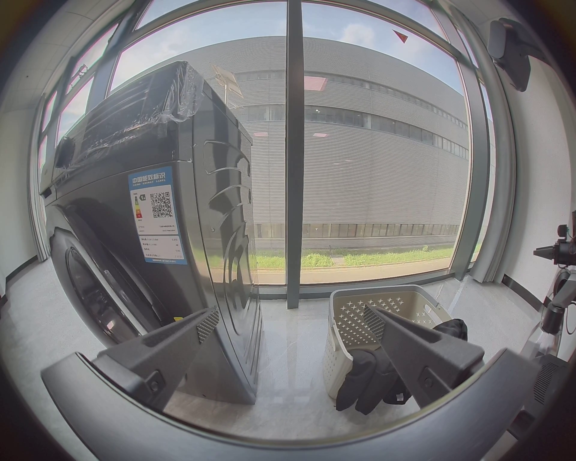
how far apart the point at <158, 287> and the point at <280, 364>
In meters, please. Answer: Roughly 0.57 metres
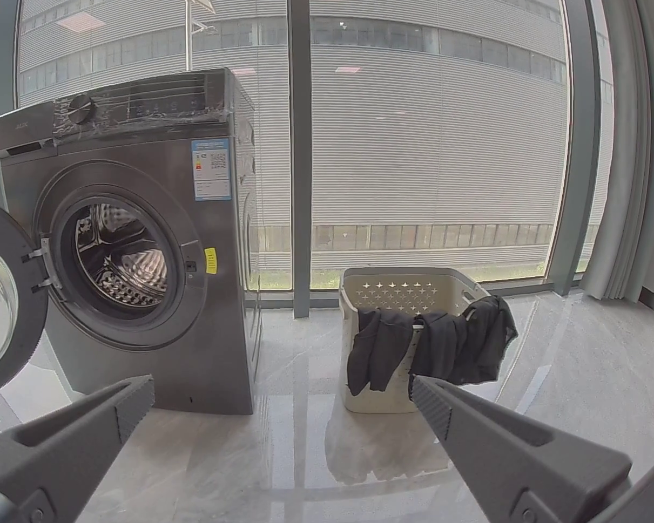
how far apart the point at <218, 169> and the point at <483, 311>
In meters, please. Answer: Roughly 0.64 metres
